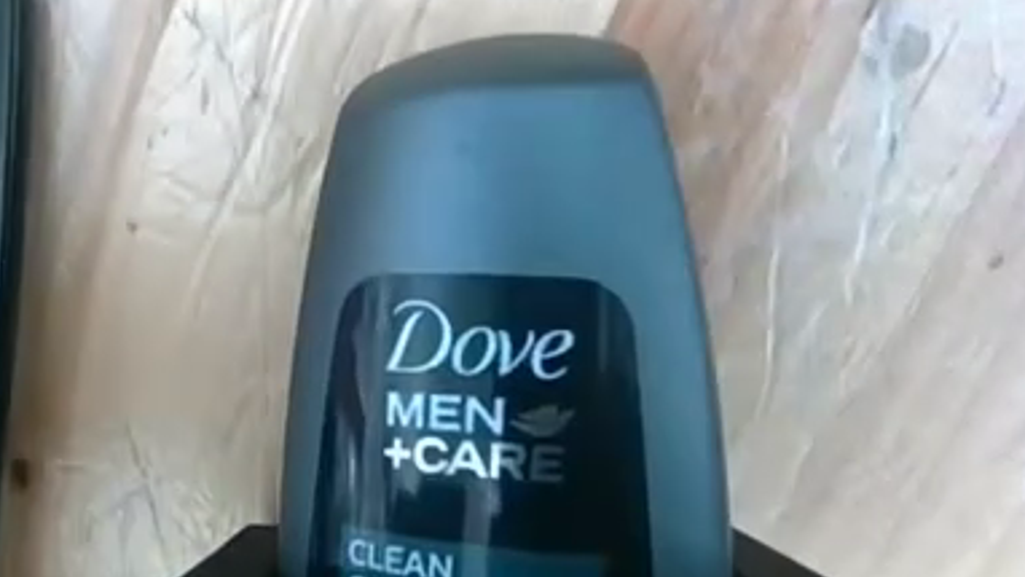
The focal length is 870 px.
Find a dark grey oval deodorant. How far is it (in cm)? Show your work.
Position in the image: (508, 562)
Endpoints: (288, 450), (720, 450)
Apparent size = 720 − 288 = 432 px
Real size ≈ 4.1 cm
Depth = focal length × real size / apparent size = 870 × 4.1 / 432 = 8.3 cm
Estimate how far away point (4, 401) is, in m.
0.097
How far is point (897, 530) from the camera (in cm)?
10.6
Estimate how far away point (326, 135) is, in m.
0.090
